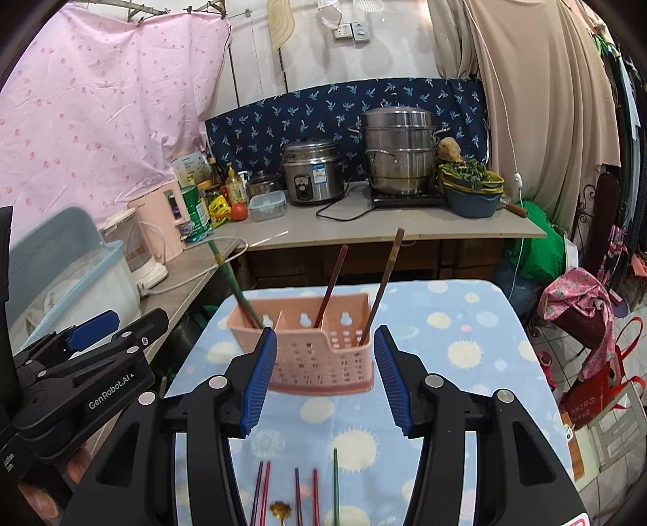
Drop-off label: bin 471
**Guess how far the spot at (221, 113) is from the lens. Report lengths in centimeters.**
106.4 cm

**Is the pink slotted holder at pixel (319, 356) or the spot at (457, 172) the nearer one?**
The pink slotted holder at pixel (319, 356)

**How far is the spot at (302, 85) from where the picture was taken, in centimeters?**
104.5 cm

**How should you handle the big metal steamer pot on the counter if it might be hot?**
Let it cool first, then lift it level by both side handles.

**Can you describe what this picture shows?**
Black gripper jaws with blue pads reach over a table holding a pink basket and several thin sticks, with a cluttered kitchen counter behind.

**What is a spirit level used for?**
Checking if a surface is level

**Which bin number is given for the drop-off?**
Bin 471

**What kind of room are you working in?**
A home kitchen

